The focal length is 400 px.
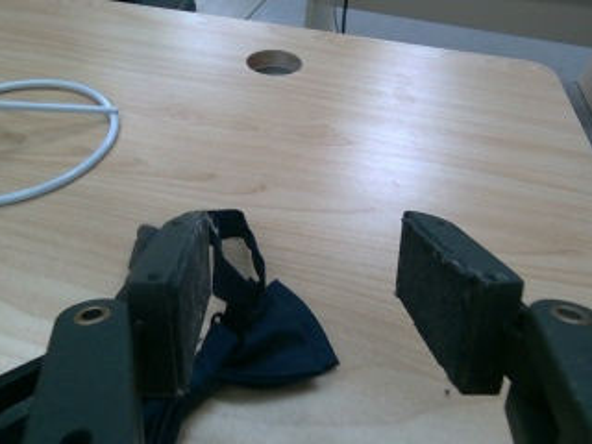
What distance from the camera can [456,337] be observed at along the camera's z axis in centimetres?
7.6

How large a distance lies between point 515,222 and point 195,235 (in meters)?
0.22

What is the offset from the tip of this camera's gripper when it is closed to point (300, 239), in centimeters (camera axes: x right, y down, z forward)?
(0.0, 0.3, 10.7)

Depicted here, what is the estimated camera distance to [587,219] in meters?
0.25

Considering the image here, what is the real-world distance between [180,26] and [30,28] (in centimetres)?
14.3

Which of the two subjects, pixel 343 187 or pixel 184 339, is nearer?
pixel 184 339

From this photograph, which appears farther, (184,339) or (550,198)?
(550,198)

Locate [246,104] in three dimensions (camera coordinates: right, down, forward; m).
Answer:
(-0.038, -0.090, 0.307)

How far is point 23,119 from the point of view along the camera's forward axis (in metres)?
0.27

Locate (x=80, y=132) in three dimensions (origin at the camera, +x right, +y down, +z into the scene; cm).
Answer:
(-14.8, -6.2, 26.7)

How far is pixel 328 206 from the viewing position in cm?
23.9

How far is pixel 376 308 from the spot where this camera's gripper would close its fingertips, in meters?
0.10

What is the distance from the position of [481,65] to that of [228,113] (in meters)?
0.25

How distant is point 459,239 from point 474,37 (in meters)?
2.39

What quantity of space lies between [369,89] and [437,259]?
0.919 ft

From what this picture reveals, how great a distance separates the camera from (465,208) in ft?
0.81

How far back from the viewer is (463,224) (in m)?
0.24

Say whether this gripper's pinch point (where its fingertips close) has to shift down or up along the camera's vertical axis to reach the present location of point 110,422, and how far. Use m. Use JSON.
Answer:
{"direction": "down", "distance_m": 0.018}

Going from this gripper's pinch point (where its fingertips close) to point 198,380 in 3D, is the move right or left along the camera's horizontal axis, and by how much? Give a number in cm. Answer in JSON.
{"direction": "left", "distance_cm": 3.9}

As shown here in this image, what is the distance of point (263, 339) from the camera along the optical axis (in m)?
0.16

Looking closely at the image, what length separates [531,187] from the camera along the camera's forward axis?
0.875 feet

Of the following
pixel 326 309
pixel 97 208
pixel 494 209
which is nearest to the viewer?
pixel 326 309

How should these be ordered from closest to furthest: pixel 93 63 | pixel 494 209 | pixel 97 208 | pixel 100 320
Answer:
pixel 100 320, pixel 97 208, pixel 494 209, pixel 93 63

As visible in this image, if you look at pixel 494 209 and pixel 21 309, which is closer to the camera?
pixel 21 309

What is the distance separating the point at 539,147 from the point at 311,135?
0.17m

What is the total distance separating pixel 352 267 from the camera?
0.21m

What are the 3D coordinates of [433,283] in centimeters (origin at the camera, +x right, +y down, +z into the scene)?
(2.8, 1.3, 8.4)
